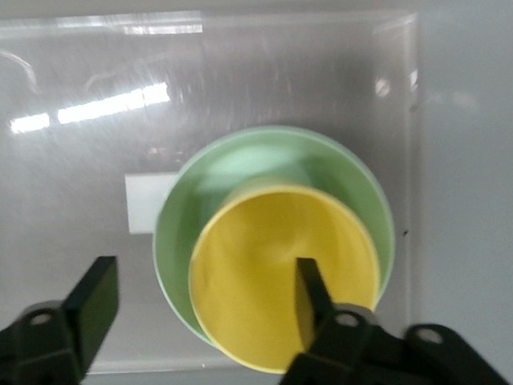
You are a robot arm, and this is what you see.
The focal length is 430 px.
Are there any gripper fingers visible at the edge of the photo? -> Yes, two black ones.
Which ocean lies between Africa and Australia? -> The Indian Ocean.
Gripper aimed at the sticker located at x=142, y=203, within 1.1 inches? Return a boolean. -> False
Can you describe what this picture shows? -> A round yellow cup sits inside a larger pale green bowl or cup on a shiny, clear or grey surface, with a black gripper at the bottom of the view.
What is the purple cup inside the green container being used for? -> The cup inside the green container is yellow, not purple, and the photo doesn't show it being used for anything.
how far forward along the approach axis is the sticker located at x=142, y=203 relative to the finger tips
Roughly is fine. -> Around 4 inches.
